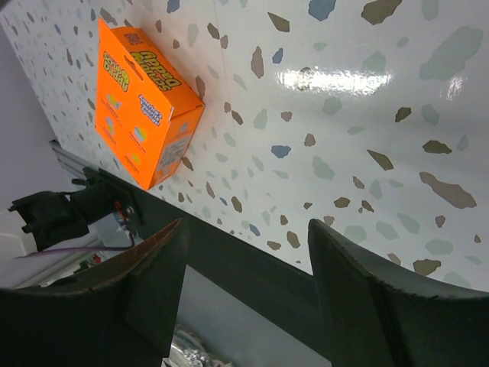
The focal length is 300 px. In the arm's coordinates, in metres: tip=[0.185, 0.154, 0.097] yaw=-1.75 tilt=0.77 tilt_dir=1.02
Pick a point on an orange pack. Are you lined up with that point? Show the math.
Orange pack: at (148, 111)
Spot straight below the gripper: (337, 157)
Offset right in the image ~ -0.161 m
Offset up in the image ~ 0.003 m
Image right, in the arm's axes = (cos(yaw), sin(yaw)) = (cos(-1.75), sin(-1.75)) = (-0.178, -0.984)
Image up, in the arm's axes = (-sin(yaw), cos(yaw)) = (0.984, -0.178)
Move = offset right * image right + offset up * image up = -0.161 * (-0.178, -0.984) + 0.003 * (0.984, -0.178) = (0.032, 0.158) m
Target = tip + move = (0.185, 0.154) + (0.032, 0.158) = (0.217, 0.312) m
Distance to move = sqrt(0.032**2 + 0.158**2) = 0.161 m
Lined up (within 0.02 m)? 0.161 >= 0.02, so no
